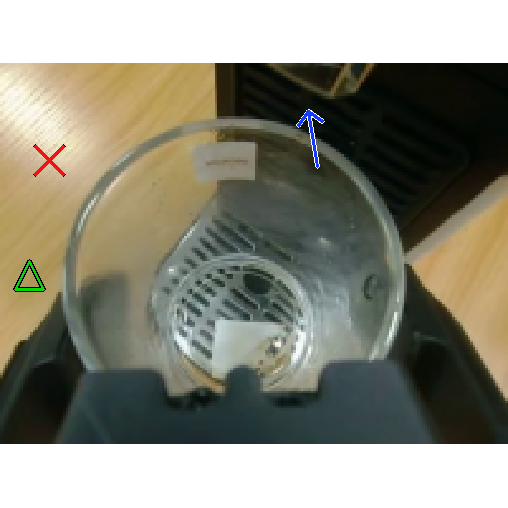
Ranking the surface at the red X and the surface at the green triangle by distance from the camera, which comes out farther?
the surface at the red X

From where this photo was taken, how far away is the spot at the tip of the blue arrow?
approx. 105 mm

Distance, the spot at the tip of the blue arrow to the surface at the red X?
approx. 172 mm

